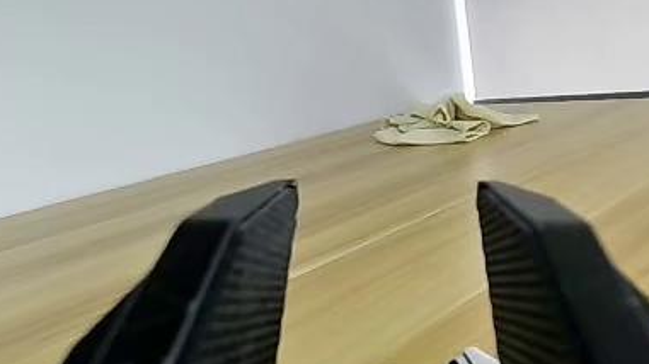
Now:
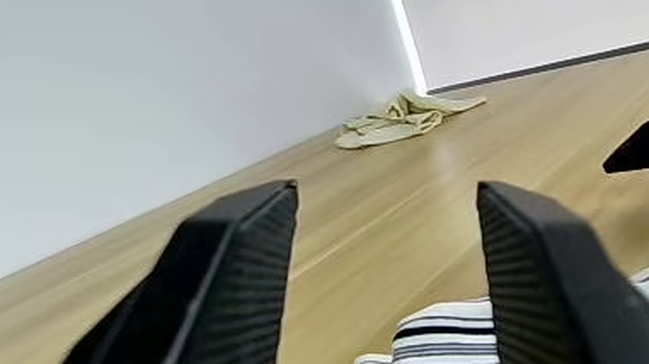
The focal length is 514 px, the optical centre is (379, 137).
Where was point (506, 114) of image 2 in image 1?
[560, 137]
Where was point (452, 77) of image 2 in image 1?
[504, 90]
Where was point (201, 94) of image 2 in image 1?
[249, 64]
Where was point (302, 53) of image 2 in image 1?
[355, 41]
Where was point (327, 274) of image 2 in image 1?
[353, 270]
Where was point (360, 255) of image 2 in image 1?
[390, 257]
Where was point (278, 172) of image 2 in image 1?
[312, 156]
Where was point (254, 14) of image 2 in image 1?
out of view
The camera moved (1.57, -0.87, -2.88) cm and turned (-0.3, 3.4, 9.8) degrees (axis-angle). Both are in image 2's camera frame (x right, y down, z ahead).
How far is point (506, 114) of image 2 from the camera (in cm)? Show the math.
In image 1: (560, 137)
Lens distortion: small
Corrected for the turn = (560, 137) rotated by (0.3, -3.4, -9.8) degrees = (524, 107)
Disparity in x = 524 − 506 = 18 px
Pixels from centre = 524 − 379 = 145 px
Depth = (focal length × move right − pixels from centre × move ahead) ÷ disparity = (514 × 1.57 − 145 × (-2.88)) ÷ 18 = (806.98 − (-417.6)) ÷ 18 = 1224.58 ÷ 18 = 68.0 cm
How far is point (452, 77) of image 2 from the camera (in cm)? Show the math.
In image 1: (504, 90)
Lens distortion: small
Corrected for the turn = (504, 90) rotated by (0.3, -3.4, -9.8) degrees = (462, 70)
Disparity in x = 462 − 452 = 10 px
Pixels from centre = 462 − 379 = 83 px
Depth = (focal length × move right − pixels from centre × move ahead) ÷ disparity = (514 × 1.57 − 83 × (-2.88)) ÷ 10 = (806.98 − (-239.04)) ÷ 10 = 1046.02 ÷ 10 = 104.6 cm
